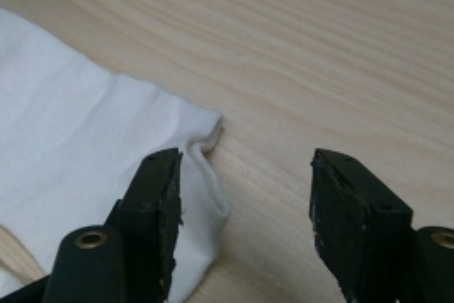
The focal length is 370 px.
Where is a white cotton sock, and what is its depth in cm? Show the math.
Position in the image: (34, 128)
Edge pixels: (1, 222), (103, 71)
Size in pixels = √((103 − 1)² + (222 − 71)²) = 182 px
Real size ≈ 8.0 cm
Distance = focal length × real size / size in pixels = 370 × 8.0 / 182 = 16.3 cm
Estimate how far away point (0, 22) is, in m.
0.199
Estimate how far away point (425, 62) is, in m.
0.169
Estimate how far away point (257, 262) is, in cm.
13.1
